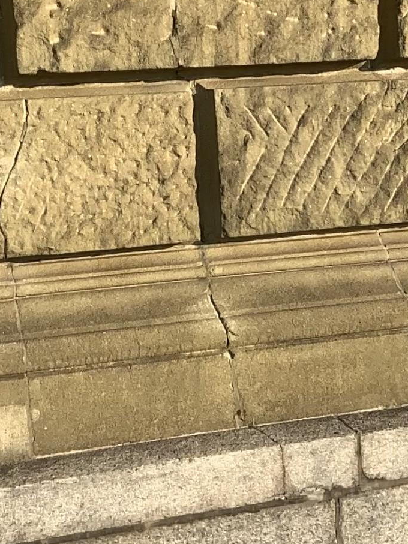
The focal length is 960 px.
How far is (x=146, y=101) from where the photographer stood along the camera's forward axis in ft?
8.79

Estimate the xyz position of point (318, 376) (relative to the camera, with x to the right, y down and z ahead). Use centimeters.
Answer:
(33, 30, 285)

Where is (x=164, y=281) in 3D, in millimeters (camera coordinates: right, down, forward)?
(-113, 28, 2769)

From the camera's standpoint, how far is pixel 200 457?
8.57 ft

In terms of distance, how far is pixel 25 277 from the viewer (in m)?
2.66

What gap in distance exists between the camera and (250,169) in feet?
9.33

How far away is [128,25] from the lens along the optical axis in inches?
103

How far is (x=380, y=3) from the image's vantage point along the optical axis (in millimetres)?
2852

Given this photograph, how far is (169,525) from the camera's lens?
8.55ft

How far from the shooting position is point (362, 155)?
2930 mm

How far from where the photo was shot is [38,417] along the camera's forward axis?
2594 mm

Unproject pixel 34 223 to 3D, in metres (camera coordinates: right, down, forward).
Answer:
(-0.47, -0.13, 2.63)
